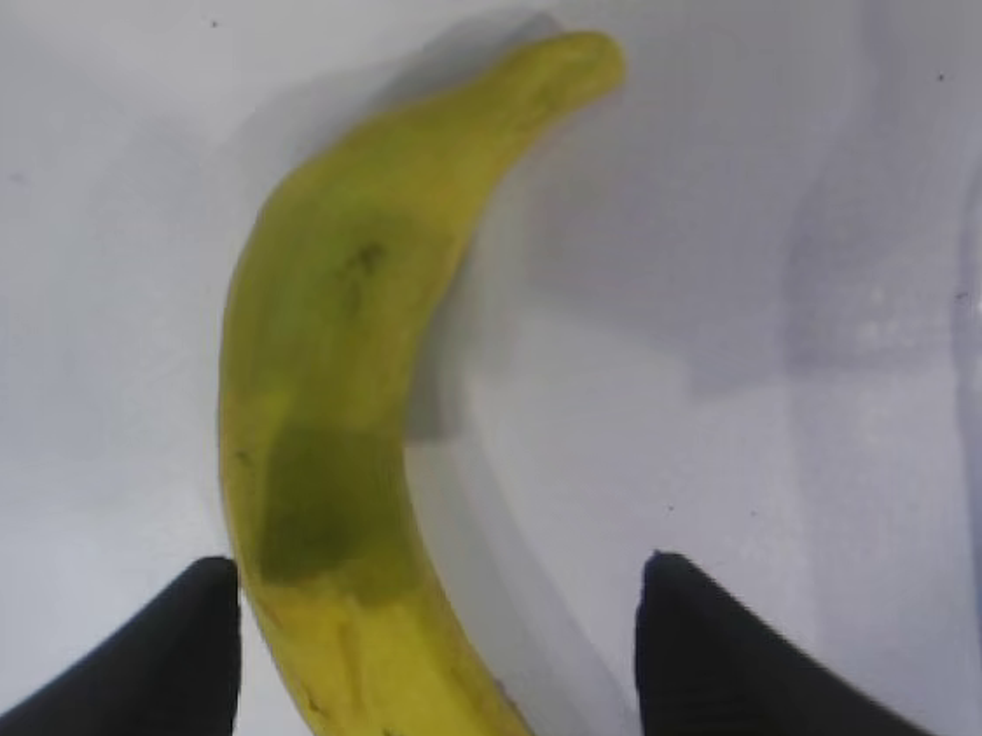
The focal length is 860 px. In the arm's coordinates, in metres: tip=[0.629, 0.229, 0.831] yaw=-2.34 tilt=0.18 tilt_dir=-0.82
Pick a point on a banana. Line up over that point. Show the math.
Banana: pixel (355, 249)
Going straight down, the gripper lands at: (435, 539)
Gap right in the image ≈ -0.013 m
Gap up in the image ≈ 0.050 m
Image right, in the arm's axes = (cos(yaw), sin(yaw)) = (cos(-2.34), sin(-2.34)) = (-0.696, -0.718)
Image up, in the arm's axes = (-sin(yaw), cos(yaw)) = (0.718, -0.696)
Move = gap right × image right + gap up × image up = -0.013 × (-0.696, -0.718) + 0.050 × (0.718, -0.696) = (0.045, -0.025) m
Goal = tip + move = (0.629, 0.229) + (0.045, -0.025) = (0.674, 0.204) m
Distance to move = √(0.045² + (-0.025)²) = 0.051 m
Lined up before the move (within 0.02 m)? 0.051 ≥ 0.02, so no
